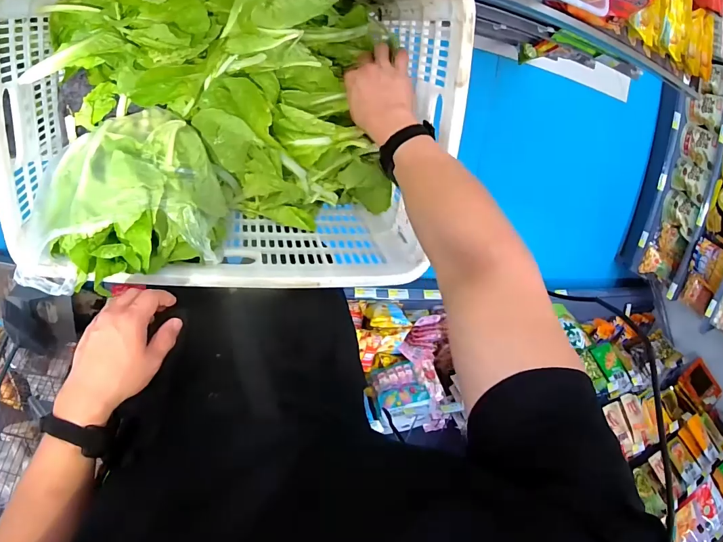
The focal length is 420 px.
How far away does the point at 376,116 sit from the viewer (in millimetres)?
533

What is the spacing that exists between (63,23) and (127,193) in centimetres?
33.6

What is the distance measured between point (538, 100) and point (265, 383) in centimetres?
156.2

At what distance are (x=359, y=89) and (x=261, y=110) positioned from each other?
0.463 feet

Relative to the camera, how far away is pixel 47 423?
31.1 cm

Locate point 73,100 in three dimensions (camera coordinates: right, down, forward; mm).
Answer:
(-447, -273, 502)

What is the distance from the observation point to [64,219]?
0.438m

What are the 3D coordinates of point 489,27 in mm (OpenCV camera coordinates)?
(412, -661, 1008)

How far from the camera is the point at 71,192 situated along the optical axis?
18.11 inches

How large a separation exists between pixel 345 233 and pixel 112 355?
41.8 cm

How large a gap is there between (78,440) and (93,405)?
4.1 centimetres

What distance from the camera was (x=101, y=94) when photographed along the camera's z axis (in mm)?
500

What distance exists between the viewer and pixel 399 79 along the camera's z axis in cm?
54.0

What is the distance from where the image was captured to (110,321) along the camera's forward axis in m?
0.367

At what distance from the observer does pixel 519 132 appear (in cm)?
159.8

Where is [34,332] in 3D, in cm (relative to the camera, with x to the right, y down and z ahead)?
(-119.0, 26.9, 119.0)

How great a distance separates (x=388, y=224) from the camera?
696 mm
